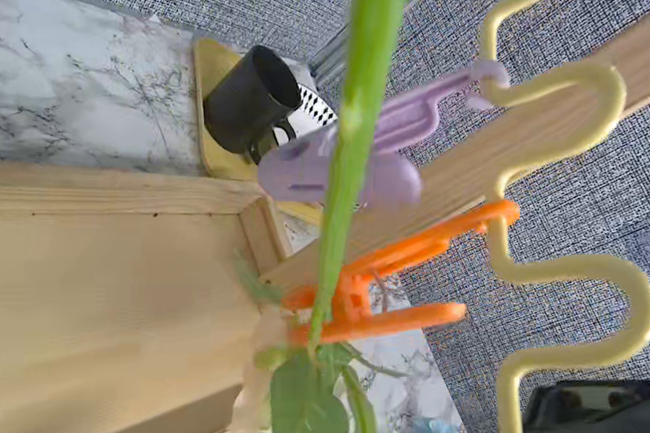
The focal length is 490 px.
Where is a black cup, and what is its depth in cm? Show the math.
Location: (254, 98)
Endpoints: (221, 145), (293, 73)
Size in pixels = √((293 − 221)² + (145 − 73)²) = 102 px
Real size ≈ 12.0 cm
Depth = focal length × real size ÷ size in pixels = 490 × 12.0 ÷ 102 = 57.6 cm
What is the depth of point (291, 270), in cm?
50.9
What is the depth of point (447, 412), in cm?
76.1
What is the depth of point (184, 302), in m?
0.469
